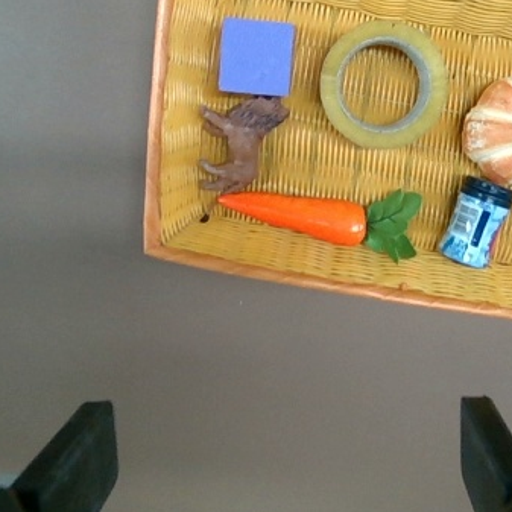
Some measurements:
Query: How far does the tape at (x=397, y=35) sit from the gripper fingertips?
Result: About 400 millimeters.
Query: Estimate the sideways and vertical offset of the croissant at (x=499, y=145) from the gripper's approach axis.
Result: Right: 165 millimeters, up: 61 millimeters.
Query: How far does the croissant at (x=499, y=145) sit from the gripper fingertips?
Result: About 405 millimeters.
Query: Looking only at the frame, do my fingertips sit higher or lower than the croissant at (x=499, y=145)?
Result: Lower.
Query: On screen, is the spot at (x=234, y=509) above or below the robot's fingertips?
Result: Below.
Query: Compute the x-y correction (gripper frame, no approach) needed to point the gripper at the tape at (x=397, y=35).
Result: Right: 73 millimeters, up: 155 millimeters.
